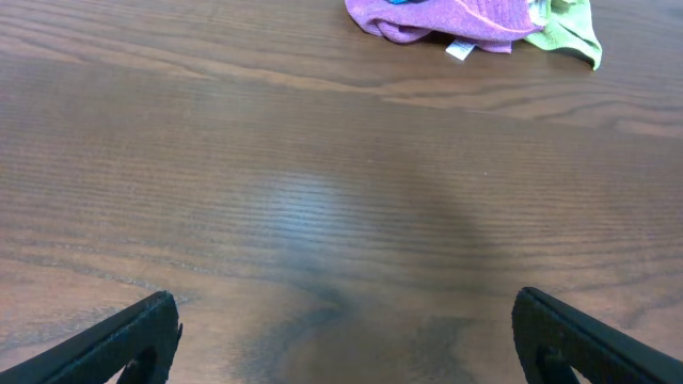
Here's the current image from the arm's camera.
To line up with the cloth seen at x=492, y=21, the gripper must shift right.
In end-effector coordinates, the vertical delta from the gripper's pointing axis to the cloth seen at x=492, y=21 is 81 mm up.
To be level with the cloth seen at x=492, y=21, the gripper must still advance 294 mm.
